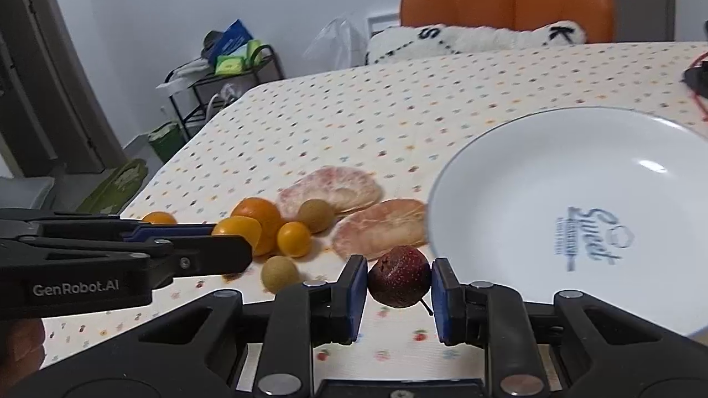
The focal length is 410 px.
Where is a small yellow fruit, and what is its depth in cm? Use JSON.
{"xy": [277, 272], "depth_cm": 24.9}
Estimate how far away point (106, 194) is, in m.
2.070
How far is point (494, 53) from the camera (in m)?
0.526
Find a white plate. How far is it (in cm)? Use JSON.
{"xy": [621, 207], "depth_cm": 24.5}
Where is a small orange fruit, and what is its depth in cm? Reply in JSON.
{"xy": [293, 240], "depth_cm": 27.7}
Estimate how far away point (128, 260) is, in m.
0.122
